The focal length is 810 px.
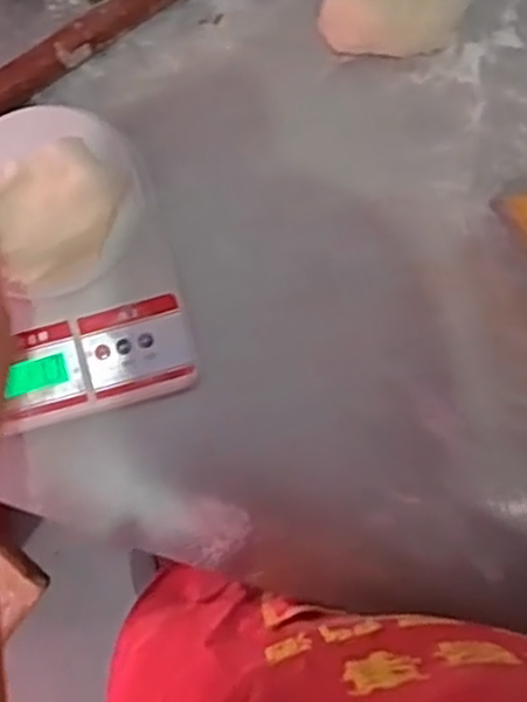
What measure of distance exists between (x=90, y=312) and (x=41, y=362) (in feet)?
0.154

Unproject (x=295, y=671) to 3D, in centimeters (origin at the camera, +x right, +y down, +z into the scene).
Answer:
(1.2, 15.8, 45.3)

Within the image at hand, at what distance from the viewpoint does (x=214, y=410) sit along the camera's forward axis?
22.07 inches

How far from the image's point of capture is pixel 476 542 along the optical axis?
571 millimetres

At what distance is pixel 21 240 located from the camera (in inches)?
19.39

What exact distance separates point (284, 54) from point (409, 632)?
1.296 feet

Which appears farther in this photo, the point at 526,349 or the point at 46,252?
the point at 526,349

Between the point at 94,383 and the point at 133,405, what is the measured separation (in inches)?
1.20

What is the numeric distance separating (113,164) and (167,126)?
66 millimetres

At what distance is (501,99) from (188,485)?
1.191 feet

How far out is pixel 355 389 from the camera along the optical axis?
580 millimetres

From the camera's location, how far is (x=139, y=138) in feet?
1.910

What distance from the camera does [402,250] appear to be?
59.3 centimetres

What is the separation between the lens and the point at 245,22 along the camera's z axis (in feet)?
1.986

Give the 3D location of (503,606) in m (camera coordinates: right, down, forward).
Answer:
(0.145, 0.154, 0.572)

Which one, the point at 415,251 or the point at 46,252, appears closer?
the point at 46,252

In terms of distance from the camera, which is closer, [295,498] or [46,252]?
[46,252]

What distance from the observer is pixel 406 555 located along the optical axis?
56.4cm

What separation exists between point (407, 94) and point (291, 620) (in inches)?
14.64

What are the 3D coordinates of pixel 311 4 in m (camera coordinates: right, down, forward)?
(0.038, -0.270, 0.610)

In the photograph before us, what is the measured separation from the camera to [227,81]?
1.966 feet
